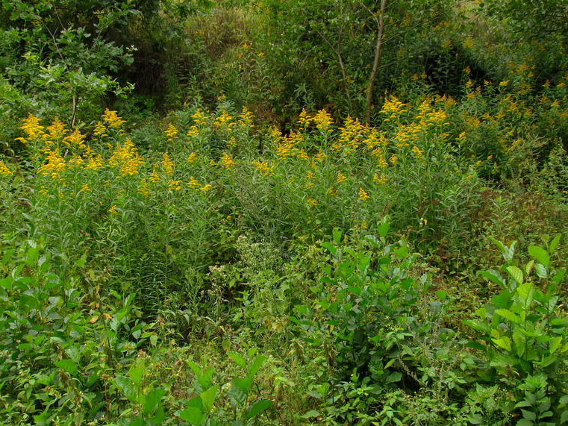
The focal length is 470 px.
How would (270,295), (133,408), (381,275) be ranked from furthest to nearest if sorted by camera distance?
1. (270,295)
2. (381,275)
3. (133,408)

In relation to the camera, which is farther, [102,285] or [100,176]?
[100,176]

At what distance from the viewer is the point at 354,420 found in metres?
2.45

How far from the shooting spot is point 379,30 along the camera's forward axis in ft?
26.0

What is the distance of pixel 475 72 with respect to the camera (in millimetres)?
9197

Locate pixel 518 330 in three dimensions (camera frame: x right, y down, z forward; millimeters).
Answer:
(1021, 517, 2139)

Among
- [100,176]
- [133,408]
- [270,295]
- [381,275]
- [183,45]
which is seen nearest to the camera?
[133,408]

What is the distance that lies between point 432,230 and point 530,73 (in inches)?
215

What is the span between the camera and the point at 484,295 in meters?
3.87

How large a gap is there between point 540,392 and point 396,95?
6.91 metres

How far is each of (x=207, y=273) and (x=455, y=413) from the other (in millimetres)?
2597

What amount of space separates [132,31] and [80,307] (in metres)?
7.81

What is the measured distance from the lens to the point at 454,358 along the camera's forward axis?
2340 mm

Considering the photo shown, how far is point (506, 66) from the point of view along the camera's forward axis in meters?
9.02

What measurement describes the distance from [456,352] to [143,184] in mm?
3074

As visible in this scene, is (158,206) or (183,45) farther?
(183,45)

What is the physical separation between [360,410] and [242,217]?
2667 millimetres

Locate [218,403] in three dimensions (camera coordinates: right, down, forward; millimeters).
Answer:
(-307, 884, 2171)

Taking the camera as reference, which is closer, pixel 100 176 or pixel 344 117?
pixel 100 176

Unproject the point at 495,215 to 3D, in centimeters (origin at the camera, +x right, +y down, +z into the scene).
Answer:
(185, 2, 428)

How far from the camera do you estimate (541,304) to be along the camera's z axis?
2.25 metres

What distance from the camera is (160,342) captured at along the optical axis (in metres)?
3.01

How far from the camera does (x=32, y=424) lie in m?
2.22
